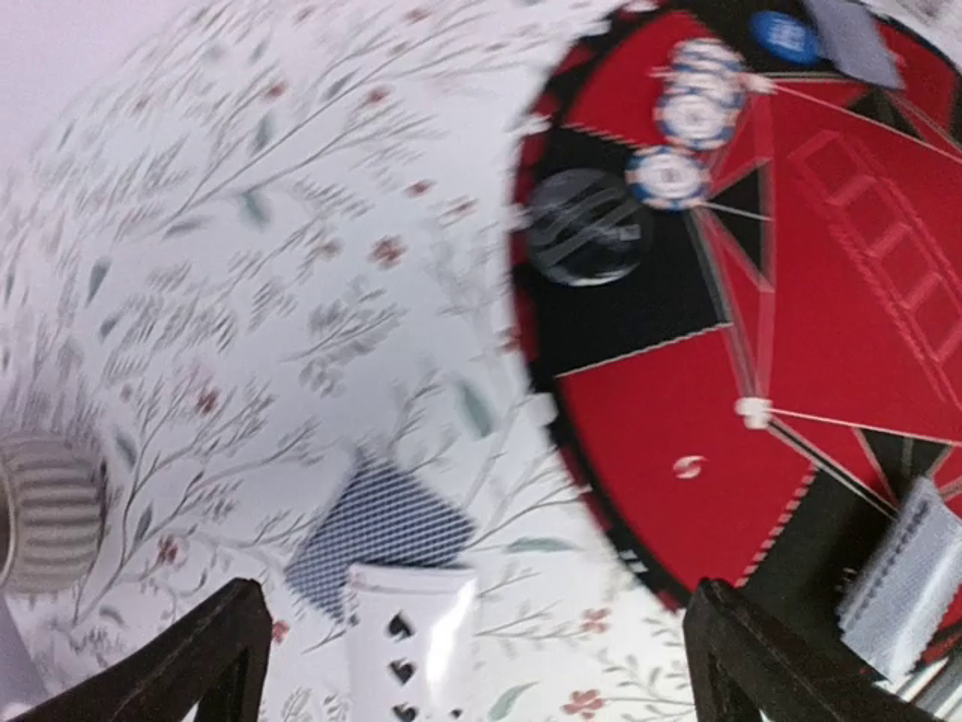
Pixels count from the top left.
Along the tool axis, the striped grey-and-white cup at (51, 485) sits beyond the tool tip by 9 centimeters.
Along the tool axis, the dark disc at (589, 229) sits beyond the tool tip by 18 centimeters.
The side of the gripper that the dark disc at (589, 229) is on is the right.
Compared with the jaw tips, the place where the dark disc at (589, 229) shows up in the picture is higher.
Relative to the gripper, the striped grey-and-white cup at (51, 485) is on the left.
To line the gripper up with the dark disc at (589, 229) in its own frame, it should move 5 centimeters right and 4 centimeters up.
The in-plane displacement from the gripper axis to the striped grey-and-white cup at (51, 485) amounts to 23 centimeters left and 6 centimeters down.
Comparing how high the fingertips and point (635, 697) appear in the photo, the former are higher.
